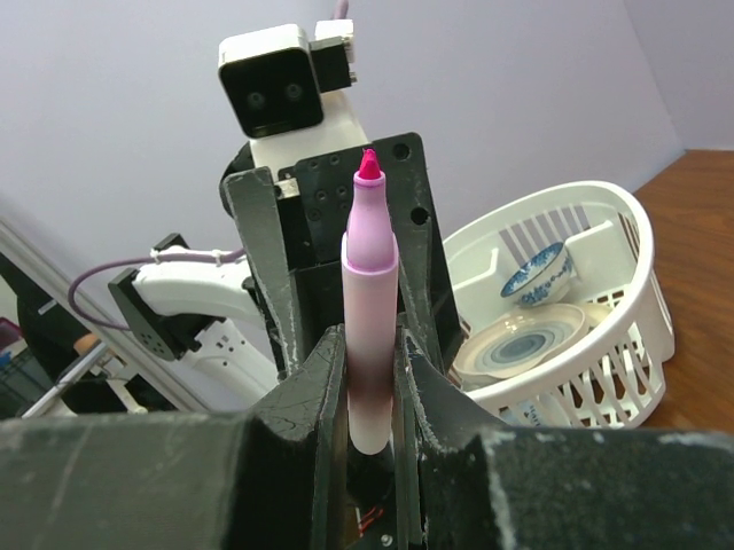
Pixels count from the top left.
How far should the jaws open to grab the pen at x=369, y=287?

Probably around 1.4 centimeters.

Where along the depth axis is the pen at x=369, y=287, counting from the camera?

Its depth is about 11.1 centimeters.

